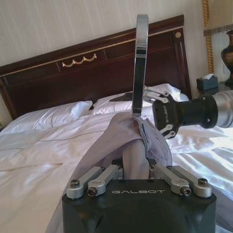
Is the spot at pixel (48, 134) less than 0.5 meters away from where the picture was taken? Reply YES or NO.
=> NO
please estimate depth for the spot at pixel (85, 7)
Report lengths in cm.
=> Approximately 171.5 centimeters
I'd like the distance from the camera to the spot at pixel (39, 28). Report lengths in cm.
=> Approximately 184.3 centimeters
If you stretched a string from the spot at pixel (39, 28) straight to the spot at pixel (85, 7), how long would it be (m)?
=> Approximately 0.489 meters
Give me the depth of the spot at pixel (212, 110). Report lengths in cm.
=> Approximately 35.3 centimeters
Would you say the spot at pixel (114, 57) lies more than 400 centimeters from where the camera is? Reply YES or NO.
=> NO
